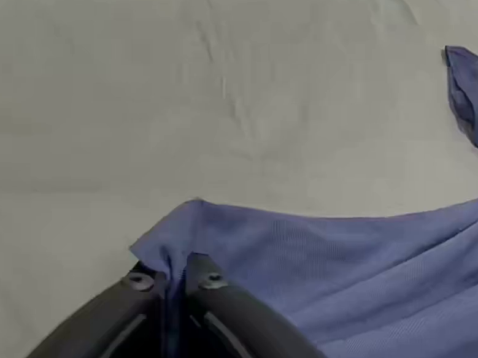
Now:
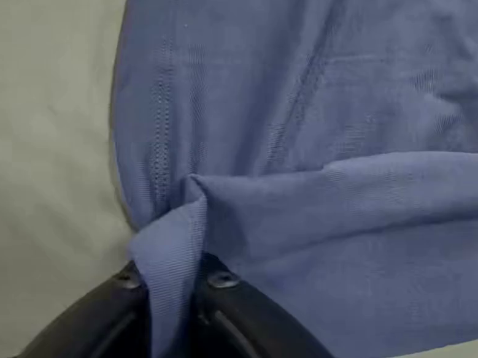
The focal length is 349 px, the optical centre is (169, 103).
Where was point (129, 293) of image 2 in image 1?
on the gripper
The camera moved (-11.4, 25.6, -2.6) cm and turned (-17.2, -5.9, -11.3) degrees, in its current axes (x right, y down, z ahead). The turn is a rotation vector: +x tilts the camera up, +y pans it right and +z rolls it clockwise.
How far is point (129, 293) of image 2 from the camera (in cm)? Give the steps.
In image 1: it moves with the camera, so can't triangulate
Estimated depth ≈ 8.3 cm
